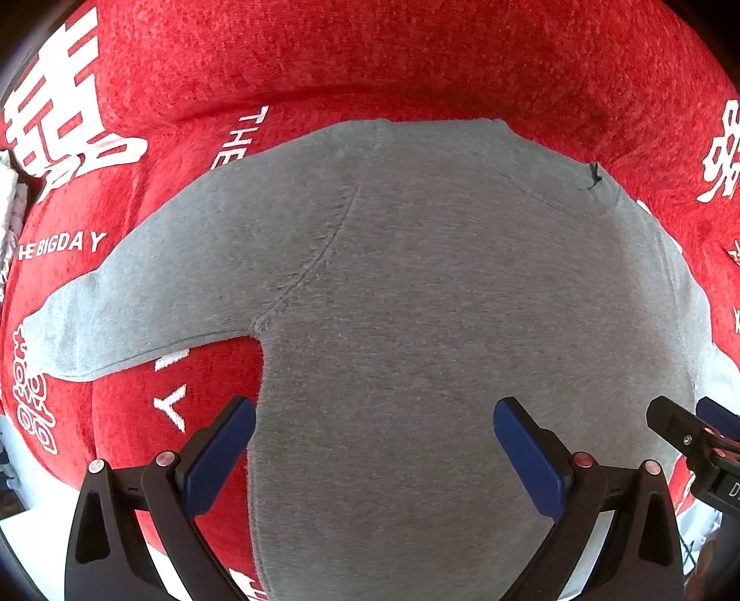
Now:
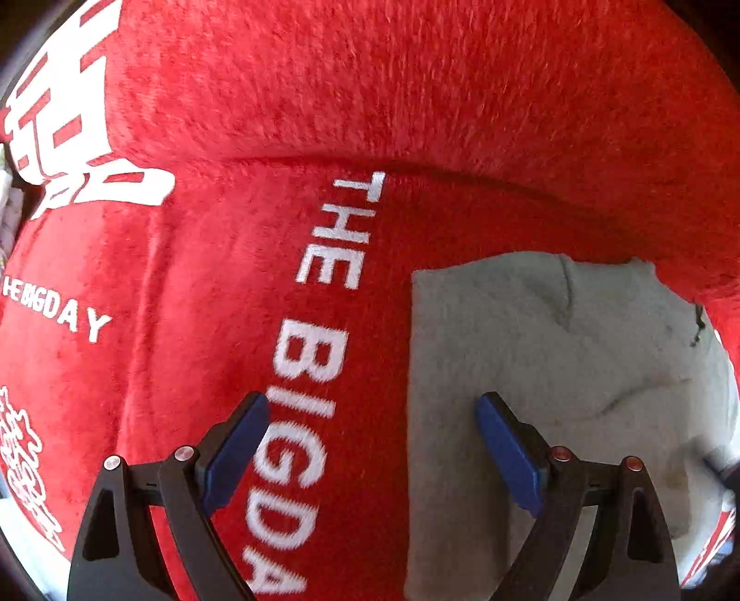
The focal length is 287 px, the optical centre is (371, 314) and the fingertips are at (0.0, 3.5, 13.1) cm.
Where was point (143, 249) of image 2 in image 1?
[128, 188]
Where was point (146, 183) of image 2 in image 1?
[128, 150]
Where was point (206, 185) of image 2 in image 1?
[167, 142]
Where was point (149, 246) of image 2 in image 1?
[132, 185]
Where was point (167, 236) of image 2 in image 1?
[144, 176]
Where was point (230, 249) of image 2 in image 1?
[179, 172]
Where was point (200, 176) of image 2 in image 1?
[163, 137]
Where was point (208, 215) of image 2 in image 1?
[169, 158]
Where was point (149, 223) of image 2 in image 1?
[131, 173]
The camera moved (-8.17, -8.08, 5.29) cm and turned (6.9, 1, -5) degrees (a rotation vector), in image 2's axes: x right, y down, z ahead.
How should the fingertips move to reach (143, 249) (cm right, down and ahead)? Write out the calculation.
In image 1: (128, 188)
Lens distortion: too large to triangulate
Estimated depth ≈ 14.8 cm
Right of the camera ≈ -15.9 cm
Down from the camera ≈ -4.5 cm
Offset = (right, down, depth) - fingertips = (-15.9, -4.5, 14.8) - (0.0, 3.5, 13.1) = (-15.9, -8.0, 1.7) cm
Between the fingers? no
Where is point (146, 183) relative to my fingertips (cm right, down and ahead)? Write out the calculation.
In image 1: (128, 150)
Lens distortion: too large to triangulate
Estimated depth ≈ 16.3 cm
Right of the camera ≈ -18.7 cm
Down from the camera ≈ -10.9 cm
Offset = (right, down, depth) - fingertips = (-18.7, -10.9, 16.3) - (0.0, 3.5, 13.1) = (-18.7, -14.4, 3.2) cm
Between the fingers? no
